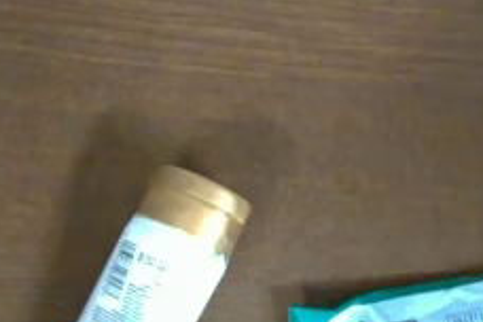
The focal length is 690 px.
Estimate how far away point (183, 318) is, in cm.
29.8
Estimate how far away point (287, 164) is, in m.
0.351
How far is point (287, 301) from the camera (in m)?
0.347
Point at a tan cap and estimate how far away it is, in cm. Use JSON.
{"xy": [189, 202], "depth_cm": 29.6}
